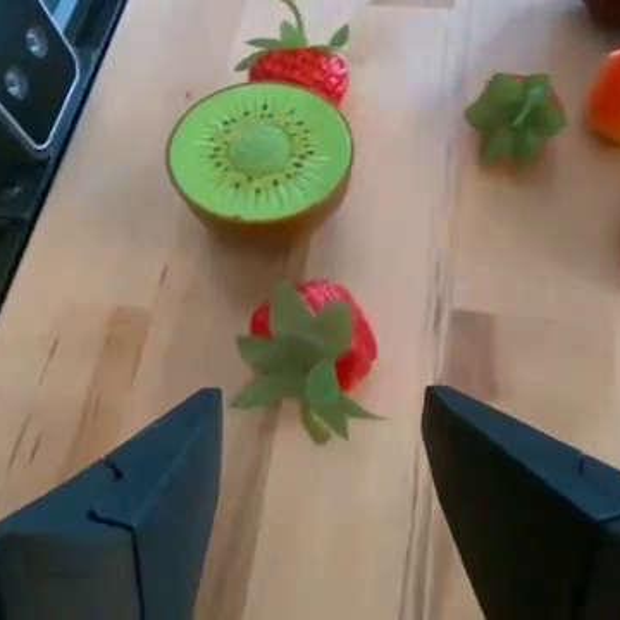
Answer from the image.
Input: how far in front of the tool tip is the strawberry located at x=309, y=345, along the approach
Measure in cm. Number only.
Output: 2.4
Input: How far left/right must the TCP travel to sit in line with the strawberry located at x=309, y=345? Measure in cm.
Output: 0.3 left
Input: I'd like to know the vertical offset, gripper frame, from my fingers' line to the strawberry located at x=309, y=345. Measure in cm.
Output: 0.2 up
